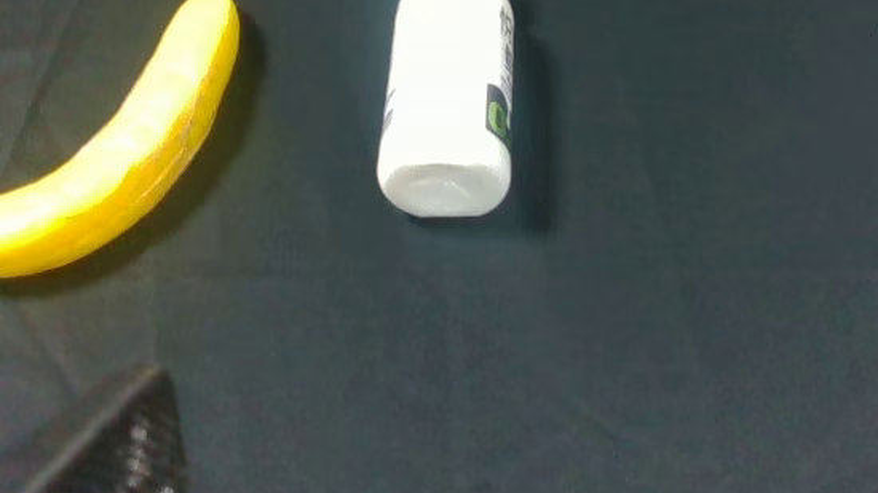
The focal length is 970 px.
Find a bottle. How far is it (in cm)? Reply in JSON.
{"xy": [449, 99], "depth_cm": 42.1}
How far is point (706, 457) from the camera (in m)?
0.379
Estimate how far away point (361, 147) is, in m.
0.475
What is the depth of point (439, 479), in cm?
37.2
